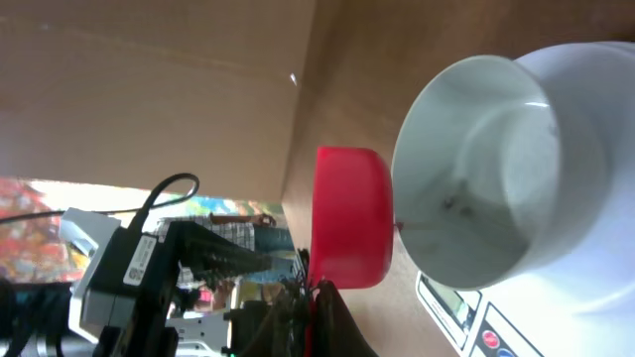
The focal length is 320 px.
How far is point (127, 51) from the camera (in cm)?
82.7
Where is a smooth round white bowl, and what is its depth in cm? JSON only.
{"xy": [499, 182], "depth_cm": 19.3}
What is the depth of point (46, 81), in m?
0.822
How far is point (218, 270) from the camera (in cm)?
27.9
